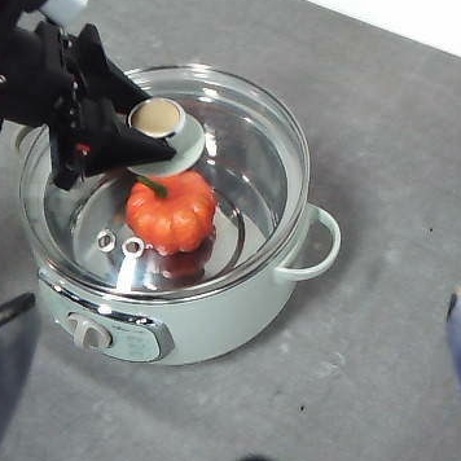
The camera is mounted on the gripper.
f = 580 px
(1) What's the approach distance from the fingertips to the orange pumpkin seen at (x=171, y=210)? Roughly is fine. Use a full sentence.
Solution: Only counting the approach direction, the orange pumpkin seen at (x=171, y=210) is forward of the fingertip plane by 14 inches.
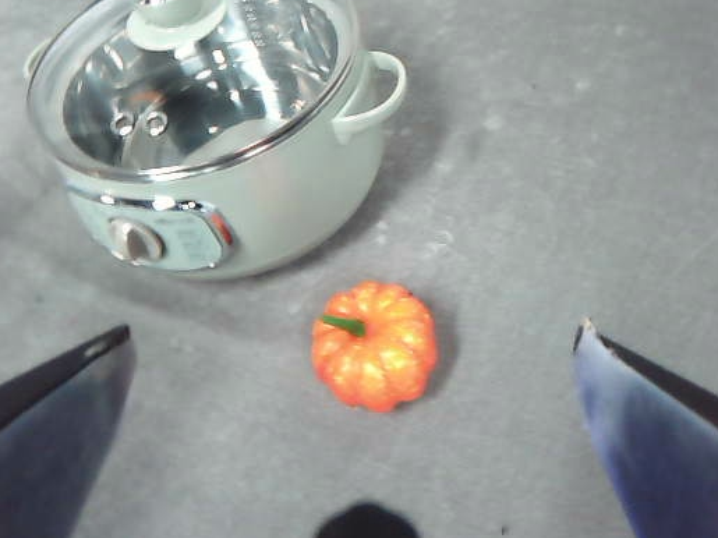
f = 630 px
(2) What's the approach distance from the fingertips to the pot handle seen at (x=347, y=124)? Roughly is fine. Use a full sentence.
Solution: Only counting the approach direction, the pot handle seen at (x=347, y=124) is forward of the fingertip plane by 11 inches.
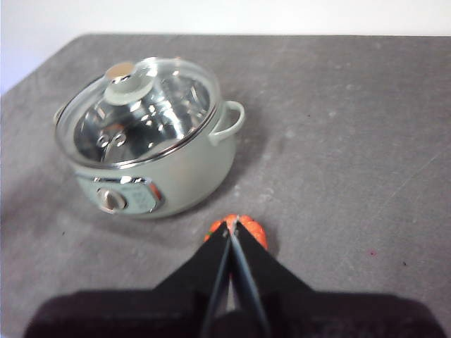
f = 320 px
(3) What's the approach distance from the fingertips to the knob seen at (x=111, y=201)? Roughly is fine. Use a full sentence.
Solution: Only counting the approach direction, the knob seen at (x=111, y=201) is forward of the fingertip plane by 10 inches.
